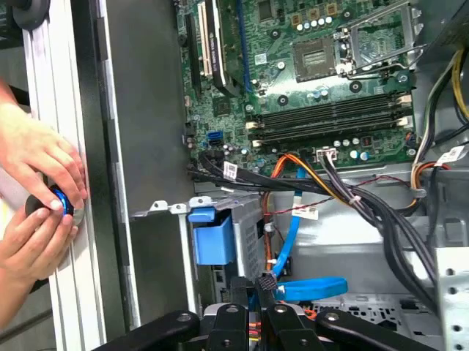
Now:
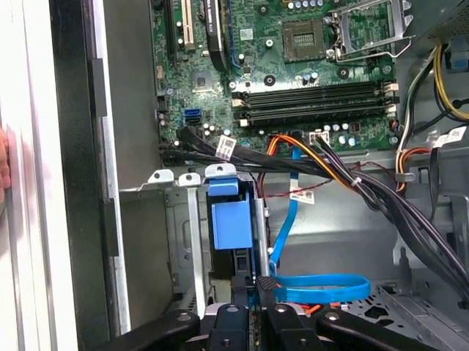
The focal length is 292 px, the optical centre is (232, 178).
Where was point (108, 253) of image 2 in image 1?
[122, 263]
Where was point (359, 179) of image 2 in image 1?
[358, 197]
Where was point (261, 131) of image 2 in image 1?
[273, 150]
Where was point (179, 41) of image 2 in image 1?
[201, 73]
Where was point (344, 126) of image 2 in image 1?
[355, 141]
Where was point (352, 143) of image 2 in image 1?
[364, 158]
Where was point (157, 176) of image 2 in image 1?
[156, 206]
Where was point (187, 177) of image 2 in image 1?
[177, 207]
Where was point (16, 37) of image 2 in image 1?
hidden
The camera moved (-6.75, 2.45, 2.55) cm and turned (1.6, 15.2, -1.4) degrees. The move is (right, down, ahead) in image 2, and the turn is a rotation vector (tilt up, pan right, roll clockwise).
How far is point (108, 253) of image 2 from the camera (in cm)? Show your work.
Same point in image 1: (122, 263)
Lens distortion: small
With the camera's turn undone = (122, 263) rotated by (-1.6, -15.2, 1.4) degrees = (17, 282)
Shift in x = 17 − 108 = -91 px
Pixels from centre = 17 − 232 = -215 px
Depth = (focal length × move right − pixels from centre × move ahead) / shift = (292 × (-6.75) − (-215) × 2.55) / (-91) = (-1971 − (-548.25)) / (-91) = -1422.75 / (-91) = 15.6 cm
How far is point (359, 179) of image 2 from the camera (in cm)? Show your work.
Same point in image 1: (358, 197)
Lens distortion: small
With the camera's turn undone = (358, 197) rotated by (-1.6, -15.2, 1.4) degrees = (273, 206)
Shift in x = 273 − 359 = -86 px
Pixels from centre = 273 − 232 = 41 px
Depth = (focal length × move right − pixels from centre × move ahead) / shift = (292 × (-6.75) − 41 × 2.55) / (-86) = (-1971 − 104.55) / (-86) = -2075.55 / (-86) = 24.1 cm
